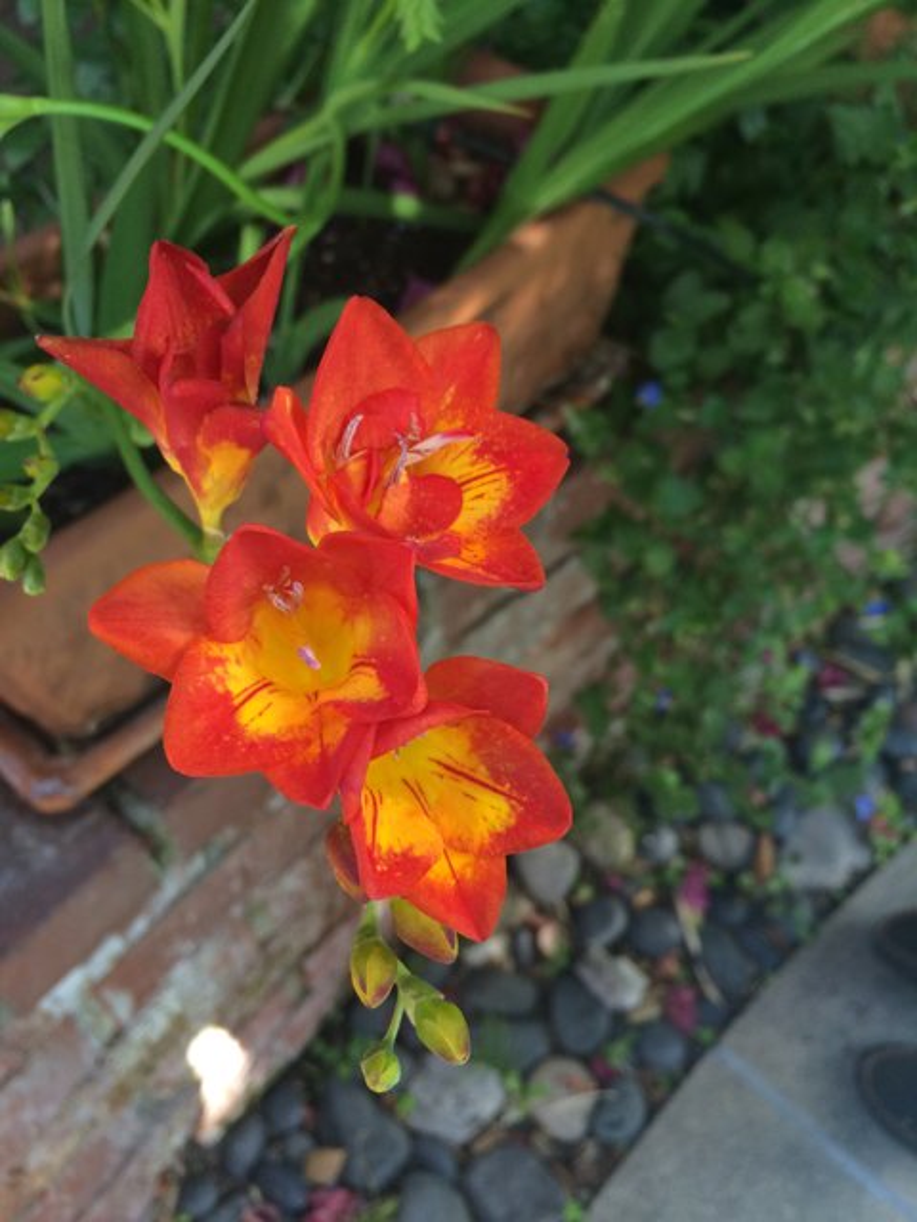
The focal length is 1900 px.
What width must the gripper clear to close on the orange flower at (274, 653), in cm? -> 6.0
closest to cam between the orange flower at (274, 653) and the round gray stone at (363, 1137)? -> orange flower
